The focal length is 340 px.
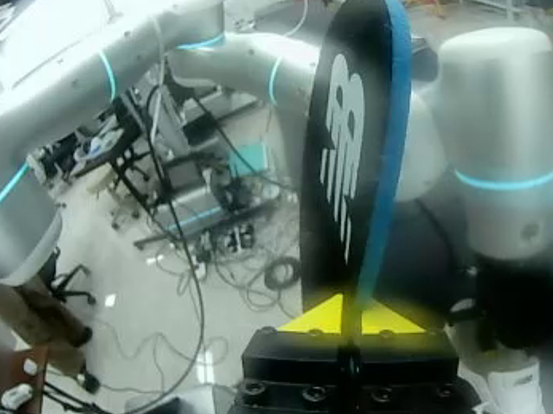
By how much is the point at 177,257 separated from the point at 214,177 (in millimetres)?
565

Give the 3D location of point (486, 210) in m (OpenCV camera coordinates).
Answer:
(0.163, 0.006, 0.228)

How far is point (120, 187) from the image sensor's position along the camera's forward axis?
10.358 ft

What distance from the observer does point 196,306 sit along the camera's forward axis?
68.83 inches

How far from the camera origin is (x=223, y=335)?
5.114 ft

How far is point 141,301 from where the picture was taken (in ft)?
6.378

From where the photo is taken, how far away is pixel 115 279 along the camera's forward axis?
7.254 feet

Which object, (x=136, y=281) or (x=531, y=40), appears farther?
(x=136, y=281)

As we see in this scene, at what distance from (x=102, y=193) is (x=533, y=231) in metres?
3.776

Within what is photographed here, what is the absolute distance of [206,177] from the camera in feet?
6.472

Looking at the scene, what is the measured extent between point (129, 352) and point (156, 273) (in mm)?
565

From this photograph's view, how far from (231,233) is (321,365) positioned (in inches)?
76.95

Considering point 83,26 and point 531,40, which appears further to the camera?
point 83,26

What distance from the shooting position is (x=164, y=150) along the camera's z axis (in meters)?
2.100

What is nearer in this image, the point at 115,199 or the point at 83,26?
the point at 115,199

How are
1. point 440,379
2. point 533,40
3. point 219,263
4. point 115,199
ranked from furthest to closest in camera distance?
point 115,199, point 219,263, point 533,40, point 440,379

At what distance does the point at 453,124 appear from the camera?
0.223 meters

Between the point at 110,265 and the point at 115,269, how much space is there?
0.359 ft

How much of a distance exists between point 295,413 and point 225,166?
7.321ft

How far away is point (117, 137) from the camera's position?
1870 millimetres

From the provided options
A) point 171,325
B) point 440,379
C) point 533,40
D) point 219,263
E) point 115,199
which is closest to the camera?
point 440,379

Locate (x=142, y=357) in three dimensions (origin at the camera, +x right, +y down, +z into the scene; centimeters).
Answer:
(-77.7, 82.4, 163.4)

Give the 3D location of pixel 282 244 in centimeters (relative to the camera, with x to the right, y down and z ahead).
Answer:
(3.1, 20.1, 182.4)
